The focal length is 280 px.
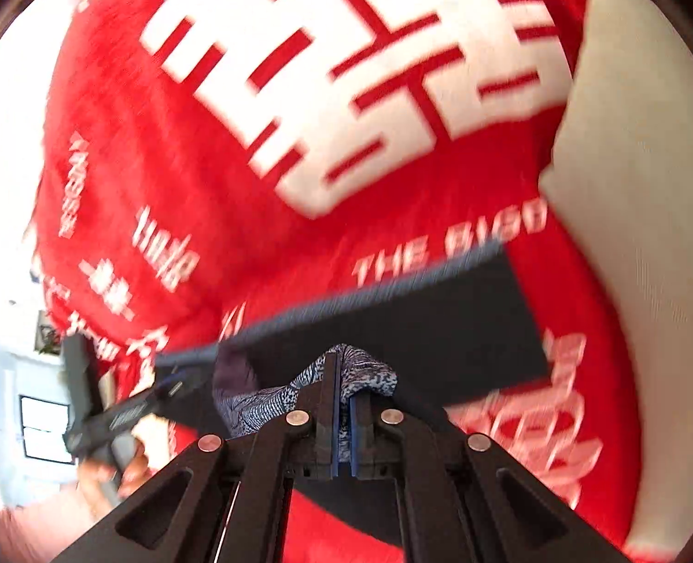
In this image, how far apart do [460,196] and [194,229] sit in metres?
0.338

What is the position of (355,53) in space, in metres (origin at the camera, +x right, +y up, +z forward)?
(0.009, 0.188, 0.178)

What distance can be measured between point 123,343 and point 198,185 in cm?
87.0

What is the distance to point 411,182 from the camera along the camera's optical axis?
0.273 m

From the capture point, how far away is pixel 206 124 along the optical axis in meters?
0.235

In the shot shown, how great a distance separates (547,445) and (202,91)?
437 mm

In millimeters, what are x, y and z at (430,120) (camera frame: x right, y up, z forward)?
(74, 143, 215)

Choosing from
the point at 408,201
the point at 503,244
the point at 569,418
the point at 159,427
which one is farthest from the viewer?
the point at 159,427

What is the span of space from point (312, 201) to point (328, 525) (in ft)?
1.207

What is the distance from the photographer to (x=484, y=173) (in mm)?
247

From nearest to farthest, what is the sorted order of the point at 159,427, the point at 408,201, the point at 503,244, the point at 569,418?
the point at 569,418 → the point at 503,244 → the point at 408,201 → the point at 159,427

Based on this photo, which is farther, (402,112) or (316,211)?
(316,211)

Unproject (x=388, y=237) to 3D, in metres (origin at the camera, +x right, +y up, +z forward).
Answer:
(0.049, 0.052, 0.327)

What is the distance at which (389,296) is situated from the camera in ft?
0.984

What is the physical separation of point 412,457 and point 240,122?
29.1 cm

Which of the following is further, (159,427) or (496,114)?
(159,427)

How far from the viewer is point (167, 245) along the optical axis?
38.2 cm

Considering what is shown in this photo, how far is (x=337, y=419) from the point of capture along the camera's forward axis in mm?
81

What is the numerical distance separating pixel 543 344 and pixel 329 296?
25.2cm

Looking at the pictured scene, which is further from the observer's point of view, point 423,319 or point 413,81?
point 423,319

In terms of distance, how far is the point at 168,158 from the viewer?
266 mm

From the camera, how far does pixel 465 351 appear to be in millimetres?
229

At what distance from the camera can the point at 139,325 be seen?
0.638m
